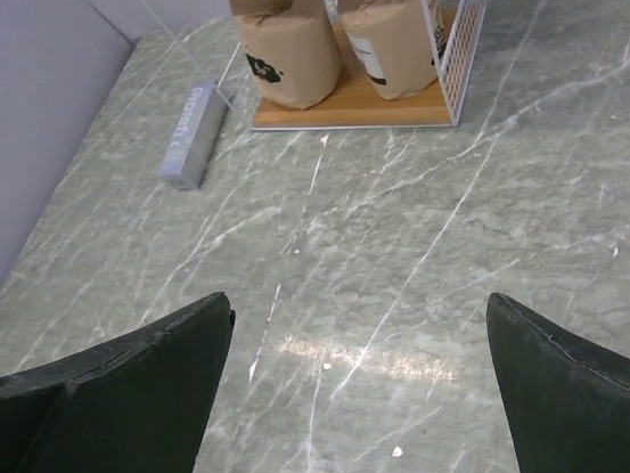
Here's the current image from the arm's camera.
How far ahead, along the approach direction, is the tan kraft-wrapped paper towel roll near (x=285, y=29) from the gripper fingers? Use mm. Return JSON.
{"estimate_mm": 426}
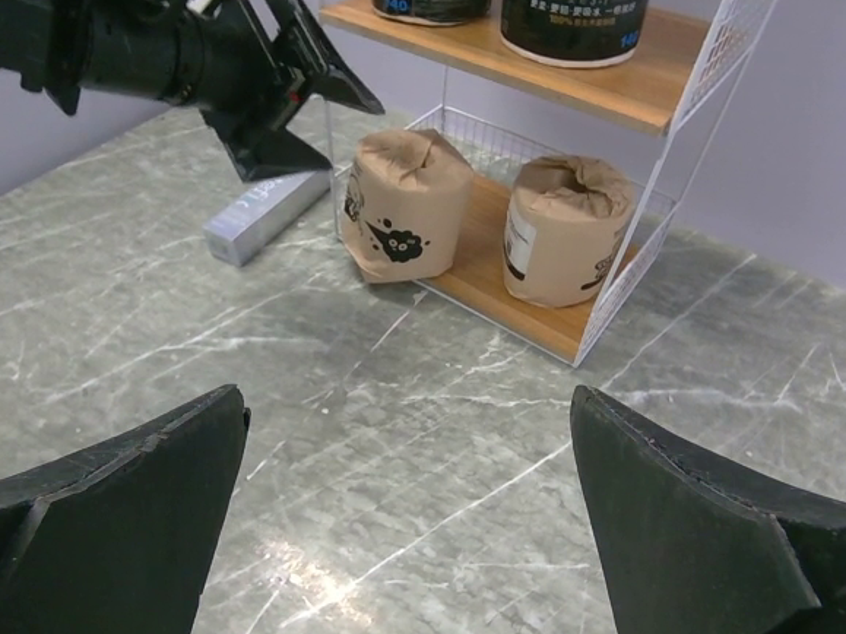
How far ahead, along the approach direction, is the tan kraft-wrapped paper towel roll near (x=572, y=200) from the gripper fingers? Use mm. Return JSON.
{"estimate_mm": 321}
